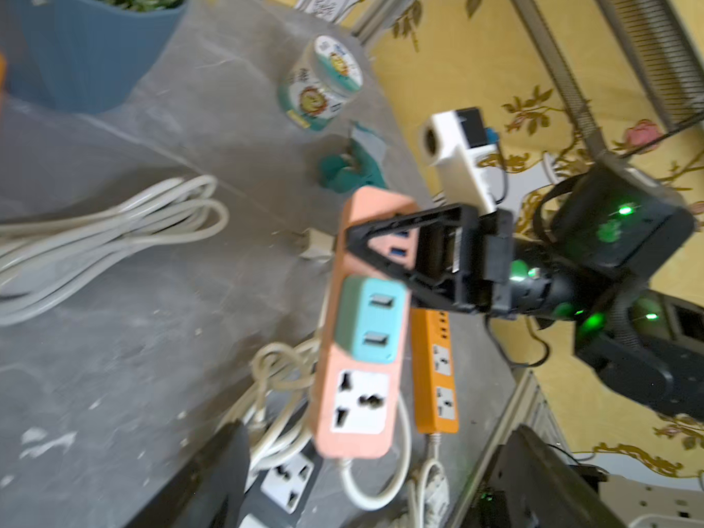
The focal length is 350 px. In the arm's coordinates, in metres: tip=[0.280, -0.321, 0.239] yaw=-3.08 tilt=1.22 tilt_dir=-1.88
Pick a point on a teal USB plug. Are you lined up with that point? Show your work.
Teal USB plug: at (369, 327)
Going straight down, the gripper lands at: (135, 477)
Gap right in the image ~ 0.050 m
Gap up in the image ~ 0.062 m
Image right, in the arm's axes = (cos(yaw), sin(yaw)) = (cos(-3.08), sin(-3.08)) = (-0.998, -0.062)
Image up, in the arm's axes = (-sin(yaw), cos(yaw)) = (0.062, -0.998)
Move = gap right * image right + gap up * image up = 0.050 * (-0.998, -0.062) + 0.062 * (0.062, -0.998) = (-0.046, -0.065) m
Target = tip + move = (0.280, -0.321) + (-0.046, -0.065) = (0.234, -0.386) m
Length of the move = sqrt((-0.046)**2 + (-0.065)**2) = 0.080 m
Lined up (within 0.02 m)? 0.080 >= 0.02, so no
